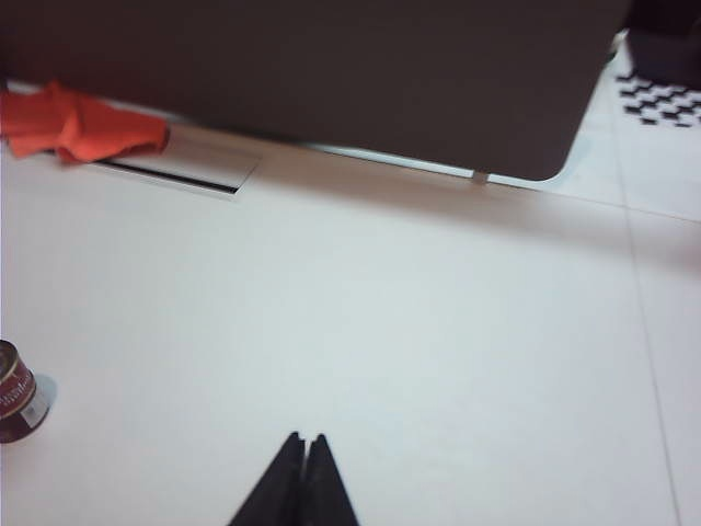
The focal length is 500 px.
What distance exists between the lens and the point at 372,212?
0.661 m

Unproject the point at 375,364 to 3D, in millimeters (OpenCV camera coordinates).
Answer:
(18, 101, 486)

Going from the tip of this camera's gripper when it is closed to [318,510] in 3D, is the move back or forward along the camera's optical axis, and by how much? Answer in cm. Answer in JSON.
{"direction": "back", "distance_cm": 1.8}

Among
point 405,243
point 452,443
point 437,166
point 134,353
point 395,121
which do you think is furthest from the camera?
point 437,166

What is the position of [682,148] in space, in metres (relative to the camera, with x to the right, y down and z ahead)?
(0.526, -0.182, 0.806)

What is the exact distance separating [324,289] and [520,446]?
0.824 feet

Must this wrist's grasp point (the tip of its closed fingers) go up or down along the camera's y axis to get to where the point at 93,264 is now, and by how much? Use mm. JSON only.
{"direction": "up", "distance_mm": 34}

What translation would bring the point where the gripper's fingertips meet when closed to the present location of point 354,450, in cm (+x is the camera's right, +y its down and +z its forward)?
(0.7, 12.3, 32.7)

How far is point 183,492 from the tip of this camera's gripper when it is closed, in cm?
35.3

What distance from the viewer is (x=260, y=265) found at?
0.579 metres

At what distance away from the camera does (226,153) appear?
745 millimetres

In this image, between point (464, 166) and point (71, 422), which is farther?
point (464, 166)

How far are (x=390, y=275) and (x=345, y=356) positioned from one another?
0.409ft

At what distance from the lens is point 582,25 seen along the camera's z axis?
53.3cm

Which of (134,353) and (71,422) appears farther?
(134,353)

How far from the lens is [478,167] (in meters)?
0.688

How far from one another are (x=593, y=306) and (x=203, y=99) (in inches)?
23.48

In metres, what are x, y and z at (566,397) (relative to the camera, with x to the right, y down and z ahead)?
(0.197, 0.127, 0.469)

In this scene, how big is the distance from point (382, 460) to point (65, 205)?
1.689 ft

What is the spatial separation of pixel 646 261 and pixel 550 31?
0.296m

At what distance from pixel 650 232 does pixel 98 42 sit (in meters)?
0.805

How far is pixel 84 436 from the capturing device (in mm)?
422

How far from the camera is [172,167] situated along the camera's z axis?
2.348 ft

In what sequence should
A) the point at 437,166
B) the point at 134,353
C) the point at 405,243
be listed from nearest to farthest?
1. the point at 134,353
2. the point at 405,243
3. the point at 437,166

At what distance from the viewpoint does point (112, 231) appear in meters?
0.612

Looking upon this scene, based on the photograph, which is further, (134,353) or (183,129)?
(183,129)

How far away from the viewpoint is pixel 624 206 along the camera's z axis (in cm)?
69.0
